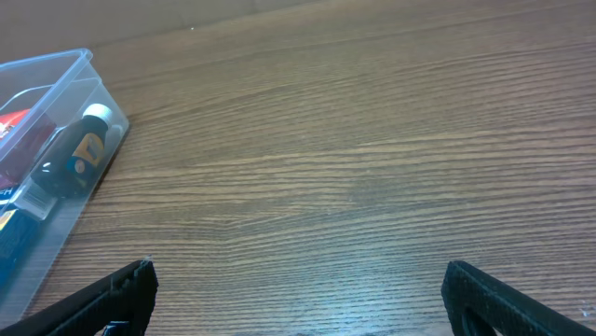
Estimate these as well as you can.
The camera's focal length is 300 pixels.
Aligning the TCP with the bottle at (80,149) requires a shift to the left.
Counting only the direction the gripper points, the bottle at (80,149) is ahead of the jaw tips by 222 millimetres.
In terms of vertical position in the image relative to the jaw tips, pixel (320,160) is further up.
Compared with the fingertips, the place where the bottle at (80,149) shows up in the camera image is higher.
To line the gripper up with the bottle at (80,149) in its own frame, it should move 229 millimetres left and 44 millimetres down.
